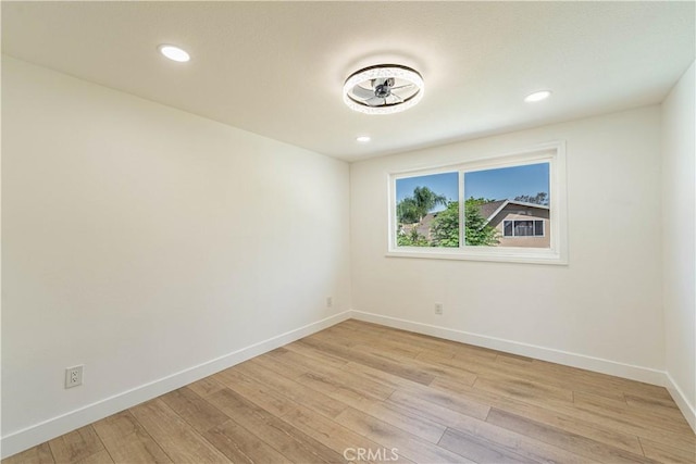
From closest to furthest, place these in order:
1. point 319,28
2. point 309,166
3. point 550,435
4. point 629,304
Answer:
1. point 319,28
2. point 550,435
3. point 629,304
4. point 309,166

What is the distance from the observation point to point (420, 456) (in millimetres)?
1602

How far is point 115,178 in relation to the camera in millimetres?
2031

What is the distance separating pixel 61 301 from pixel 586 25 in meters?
3.33

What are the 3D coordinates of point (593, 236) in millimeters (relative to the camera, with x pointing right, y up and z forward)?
(2159, -38, 2518)

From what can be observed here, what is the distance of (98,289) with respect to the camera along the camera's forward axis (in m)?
1.95

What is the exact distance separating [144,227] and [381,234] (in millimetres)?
2651

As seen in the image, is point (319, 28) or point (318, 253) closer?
point (319, 28)

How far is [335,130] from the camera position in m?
2.88

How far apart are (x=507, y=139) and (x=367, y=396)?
2.78m

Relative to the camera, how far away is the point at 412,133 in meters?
2.95

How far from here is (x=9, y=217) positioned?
5.35 ft

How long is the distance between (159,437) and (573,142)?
3.92m

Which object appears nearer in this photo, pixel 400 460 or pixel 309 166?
pixel 400 460

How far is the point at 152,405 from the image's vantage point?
2078mm

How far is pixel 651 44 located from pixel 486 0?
1.06 m

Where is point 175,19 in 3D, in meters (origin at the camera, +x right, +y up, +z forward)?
(-0.81, 1.00, 1.34)

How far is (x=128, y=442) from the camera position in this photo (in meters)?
1.72

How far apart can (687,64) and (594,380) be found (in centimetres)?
233

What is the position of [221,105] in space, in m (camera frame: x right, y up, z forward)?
(-1.01, 1.01, 2.28)

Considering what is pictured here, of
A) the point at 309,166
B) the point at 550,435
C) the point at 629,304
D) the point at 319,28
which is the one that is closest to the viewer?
the point at 319,28

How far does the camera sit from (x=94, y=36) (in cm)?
147

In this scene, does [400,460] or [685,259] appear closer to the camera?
[400,460]
